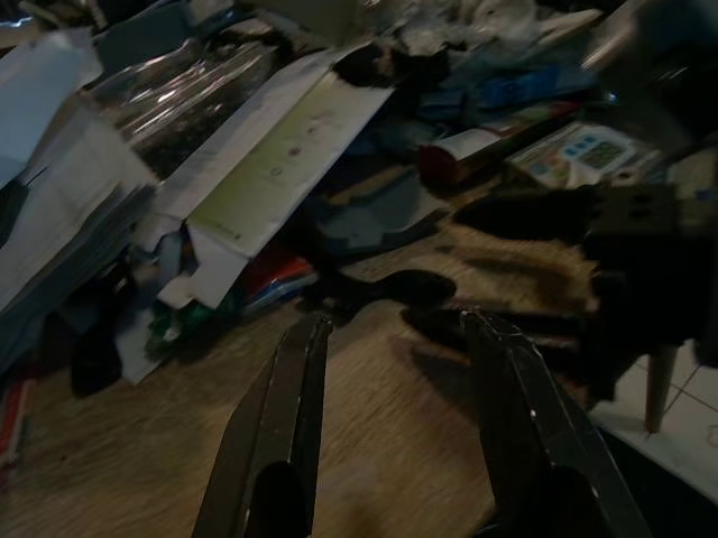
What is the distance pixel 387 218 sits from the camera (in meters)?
0.26

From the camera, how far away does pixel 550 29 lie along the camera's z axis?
12.37 inches

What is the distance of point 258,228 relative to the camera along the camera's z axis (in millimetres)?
199

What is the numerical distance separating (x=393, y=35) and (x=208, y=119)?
126mm

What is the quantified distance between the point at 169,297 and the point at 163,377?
0.121 ft

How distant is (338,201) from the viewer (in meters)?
0.27

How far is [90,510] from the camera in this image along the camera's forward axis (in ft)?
0.54

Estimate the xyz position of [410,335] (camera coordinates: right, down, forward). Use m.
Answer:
(0.021, 0.031, 0.211)

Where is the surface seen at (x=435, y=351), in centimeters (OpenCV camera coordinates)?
(3.1, 3.7, 20.4)

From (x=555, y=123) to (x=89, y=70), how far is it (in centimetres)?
27.7

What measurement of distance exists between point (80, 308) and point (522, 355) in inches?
7.90

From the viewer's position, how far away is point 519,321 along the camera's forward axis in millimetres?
201

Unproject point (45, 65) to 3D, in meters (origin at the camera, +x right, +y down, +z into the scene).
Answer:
(-0.140, -0.089, 0.203)

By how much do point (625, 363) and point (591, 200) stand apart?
0.227 ft

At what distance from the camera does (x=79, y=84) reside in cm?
21.1

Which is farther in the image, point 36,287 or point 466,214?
point 466,214

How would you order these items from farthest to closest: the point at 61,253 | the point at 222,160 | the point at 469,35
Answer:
the point at 469,35
the point at 222,160
the point at 61,253

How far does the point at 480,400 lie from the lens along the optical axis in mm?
94

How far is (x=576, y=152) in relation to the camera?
0.28 metres

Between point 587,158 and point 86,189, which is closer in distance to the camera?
point 86,189

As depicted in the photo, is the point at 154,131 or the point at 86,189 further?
the point at 154,131

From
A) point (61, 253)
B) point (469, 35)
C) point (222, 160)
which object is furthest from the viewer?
point (469, 35)

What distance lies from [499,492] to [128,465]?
15.2cm
